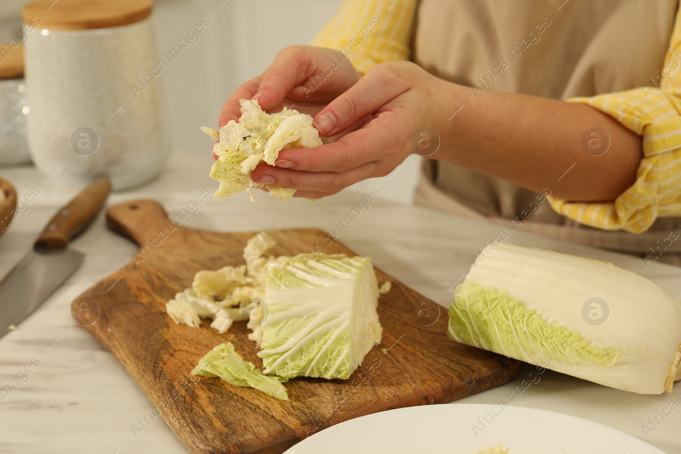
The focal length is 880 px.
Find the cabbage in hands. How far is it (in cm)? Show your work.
Location: (257, 147)
Edges: (210, 177), (306, 114)
Apparent span = √((306 - 210)² + (177 - 114)²) = 115 px
Real span ≈ 9.0 cm
Distance from the camera = focal length · real span / apparent span = 880 · 9.0 / 115 = 68.9 cm
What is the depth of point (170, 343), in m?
0.744
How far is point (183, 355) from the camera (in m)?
0.727
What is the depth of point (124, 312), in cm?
79.0
